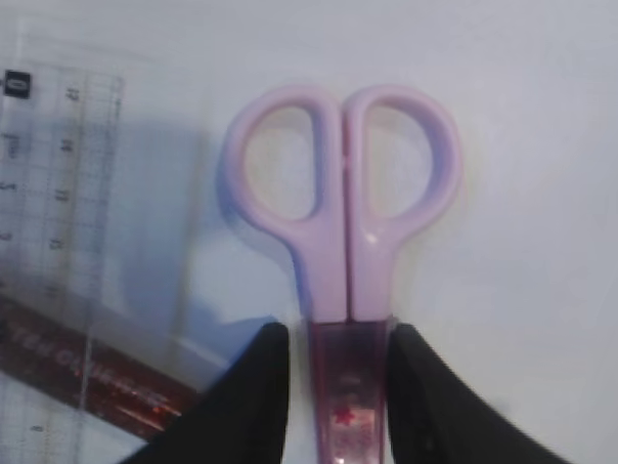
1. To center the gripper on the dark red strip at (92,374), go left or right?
Left.
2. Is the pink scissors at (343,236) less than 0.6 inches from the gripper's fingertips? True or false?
False.
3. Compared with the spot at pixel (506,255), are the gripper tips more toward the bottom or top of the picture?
Bottom.
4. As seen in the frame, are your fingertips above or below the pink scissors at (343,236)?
Below.
